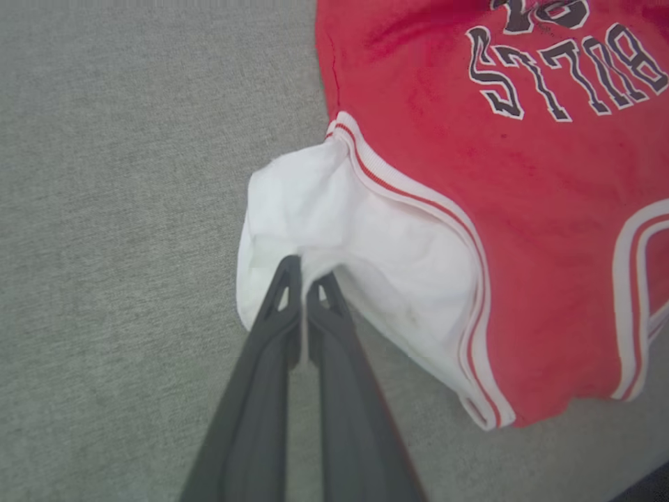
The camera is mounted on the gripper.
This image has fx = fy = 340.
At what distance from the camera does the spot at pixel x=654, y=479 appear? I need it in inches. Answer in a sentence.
Seen from the camera, the spot at pixel x=654, y=479 lies at a depth of 6.2 inches.
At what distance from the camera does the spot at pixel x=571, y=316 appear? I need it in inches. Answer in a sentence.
Seen from the camera, the spot at pixel x=571, y=316 lies at a depth of 6.4 inches.
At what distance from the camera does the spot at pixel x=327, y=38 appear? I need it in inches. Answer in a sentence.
Seen from the camera, the spot at pixel x=327, y=38 lies at a depth of 8.0 inches.
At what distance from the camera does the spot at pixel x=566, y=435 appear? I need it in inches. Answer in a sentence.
Seen from the camera, the spot at pixel x=566, y=435 lies at a depth of 6.1 inches.
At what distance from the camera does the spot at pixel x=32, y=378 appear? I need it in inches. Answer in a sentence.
Seen from the camera, the spot at pixel x=32, y=378 lies at a depth of 5.0 inches.
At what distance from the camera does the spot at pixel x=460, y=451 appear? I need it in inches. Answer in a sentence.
Seen from the camera, the spot at pixel x=460, y=451 lies at a depth of 5.8 inches.
